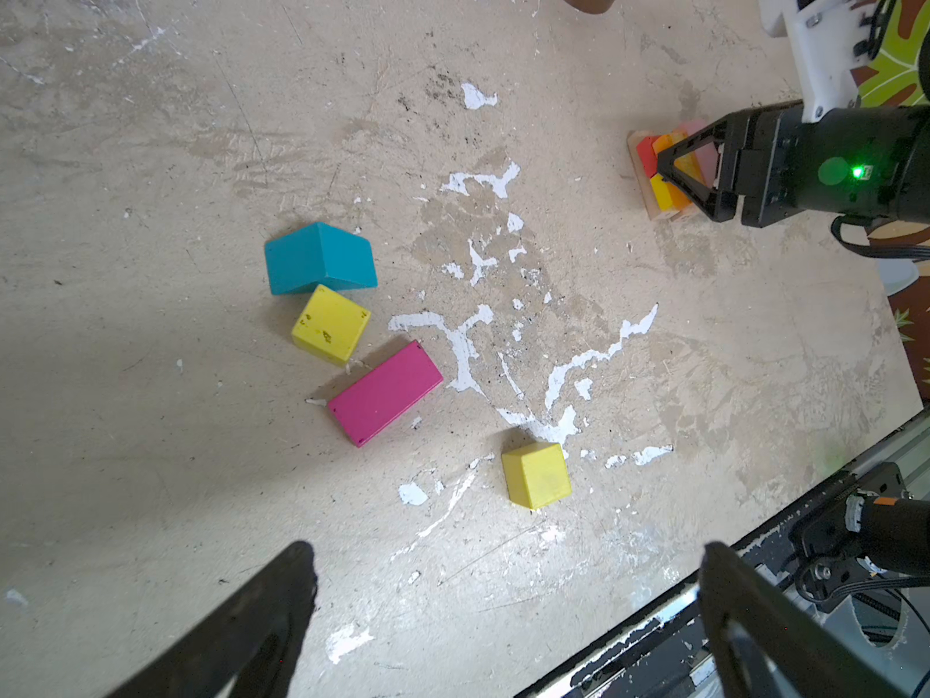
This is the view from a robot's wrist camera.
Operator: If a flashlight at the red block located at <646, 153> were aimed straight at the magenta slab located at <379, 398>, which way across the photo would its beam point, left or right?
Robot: left
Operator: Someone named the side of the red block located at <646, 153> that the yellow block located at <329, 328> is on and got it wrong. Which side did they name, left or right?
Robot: right
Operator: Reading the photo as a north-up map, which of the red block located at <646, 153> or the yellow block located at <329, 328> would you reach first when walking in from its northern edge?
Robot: the red block
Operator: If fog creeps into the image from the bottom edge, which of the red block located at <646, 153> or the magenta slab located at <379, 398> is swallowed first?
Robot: the magenta slab
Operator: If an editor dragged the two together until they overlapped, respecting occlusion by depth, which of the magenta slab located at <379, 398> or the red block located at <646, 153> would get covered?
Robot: the red block
